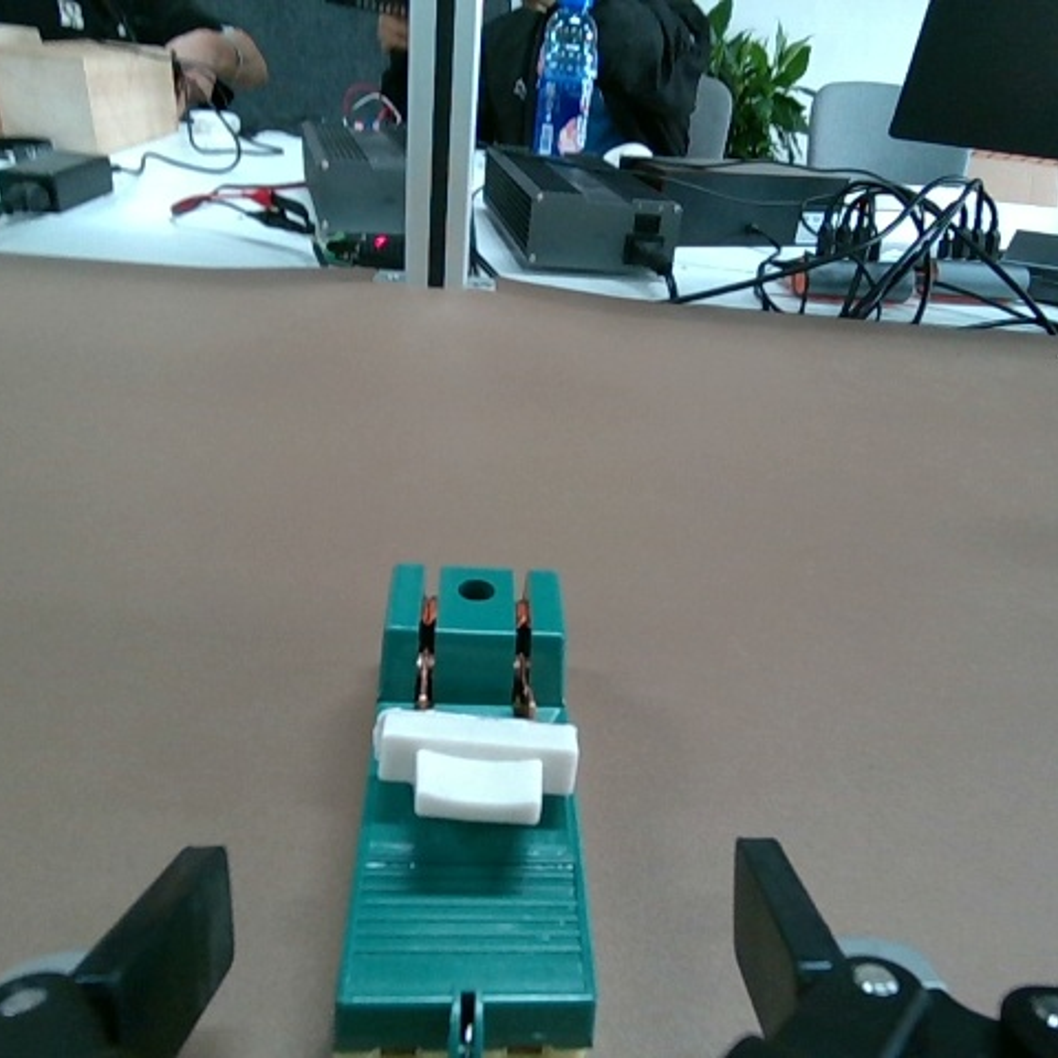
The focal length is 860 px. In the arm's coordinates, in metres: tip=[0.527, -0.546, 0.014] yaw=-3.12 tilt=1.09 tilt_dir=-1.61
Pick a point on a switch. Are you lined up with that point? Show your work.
Switch: pixel (470, 904)
Going straight down, the gripper lands at: (486, 861)
Gap right in the image ≈ -0.002 m
Gap up in the image ≈ -0.014 m
Image right, in the arm's axes = (cos(yaw), sin(yaw)) = (cos(-3.12), sin(-3.12)) = (-1.000, -0.022)
Image up, in the arm's axes = (-sin(yaw), cos(yaw)) = (0.022, -1.000)
Move = gap right × image right + gap up × image up = -0.002 × (-1.000, -0.022) + (-0.014) × (0.022, -1.000) = (0.002, 0.014) m
Goal = tip + move = (0.527, -0.546) + (0.002, 0.014) = (0.529, -0.532) m
Length of the move = √(0.002² + 0.014²) = 0.014 m
Lined up (within 0.02 m)? 0.014 < 0.02, so yes
